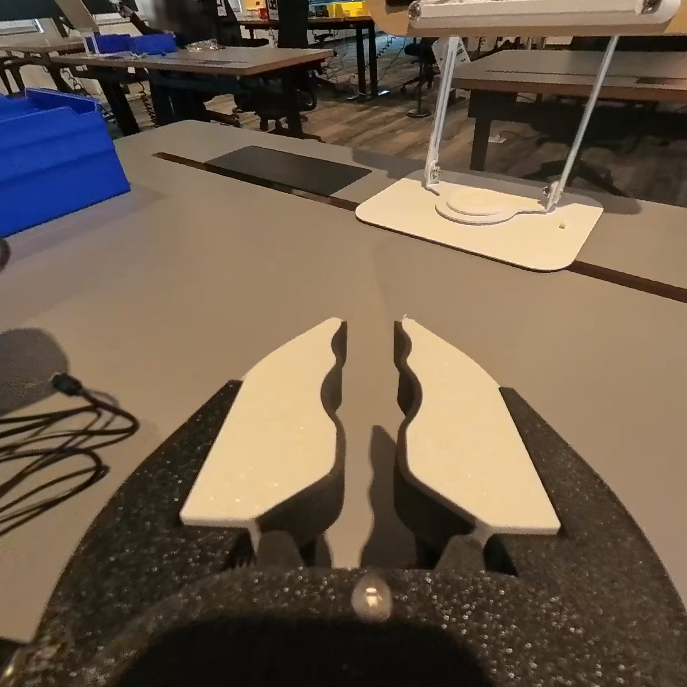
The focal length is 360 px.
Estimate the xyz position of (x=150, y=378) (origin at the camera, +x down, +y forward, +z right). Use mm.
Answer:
(23, 254, -128)

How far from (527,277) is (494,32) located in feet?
0.73

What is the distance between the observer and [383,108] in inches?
159.73

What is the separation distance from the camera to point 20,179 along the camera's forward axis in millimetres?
423

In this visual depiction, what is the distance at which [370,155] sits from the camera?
53.9 cm

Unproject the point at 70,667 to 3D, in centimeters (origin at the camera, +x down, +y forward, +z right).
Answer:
(4.0, 4.8, -3.4)

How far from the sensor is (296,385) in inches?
3.63

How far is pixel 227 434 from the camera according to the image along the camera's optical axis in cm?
7.9

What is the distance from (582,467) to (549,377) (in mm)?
171

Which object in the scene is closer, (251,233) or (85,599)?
(85,599)

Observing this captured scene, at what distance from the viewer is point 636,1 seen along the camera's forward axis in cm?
24.1

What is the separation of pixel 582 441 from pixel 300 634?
0.19 meters

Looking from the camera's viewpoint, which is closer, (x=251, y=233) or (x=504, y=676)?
(x=504, y=676)

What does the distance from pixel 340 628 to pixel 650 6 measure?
40.1 cm

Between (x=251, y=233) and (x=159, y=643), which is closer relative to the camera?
(x=159, y=643)

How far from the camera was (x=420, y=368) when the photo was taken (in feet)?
0.32

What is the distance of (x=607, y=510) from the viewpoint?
60mm

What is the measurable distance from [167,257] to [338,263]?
0.17 m

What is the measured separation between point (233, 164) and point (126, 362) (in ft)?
1.34

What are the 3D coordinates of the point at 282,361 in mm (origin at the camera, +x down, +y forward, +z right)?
(5, 101, -16)

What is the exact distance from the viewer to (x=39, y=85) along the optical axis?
4195 millimetres
